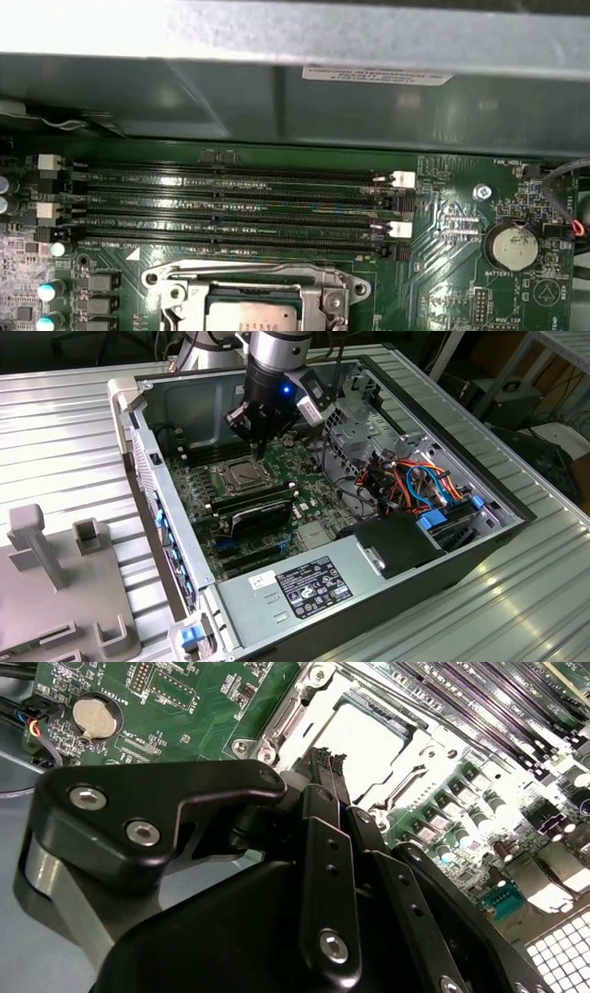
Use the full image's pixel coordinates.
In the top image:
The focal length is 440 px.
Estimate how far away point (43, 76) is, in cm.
11.8
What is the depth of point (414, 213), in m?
0.197
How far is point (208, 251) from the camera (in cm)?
19.7
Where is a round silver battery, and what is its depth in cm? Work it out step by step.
Position in the image: (510, 247)
Edge pixels: (487, 249), (538, 249)
Span in pixels = 538 − 487 = 51 px
True span ≈ 2.2 cm
Distance = focal length × true span ÷ span in pixels = 440 × 2.2 ÷ 51 = 19.0 cm
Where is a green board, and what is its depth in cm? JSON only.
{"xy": [458, 301], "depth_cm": 19.7}
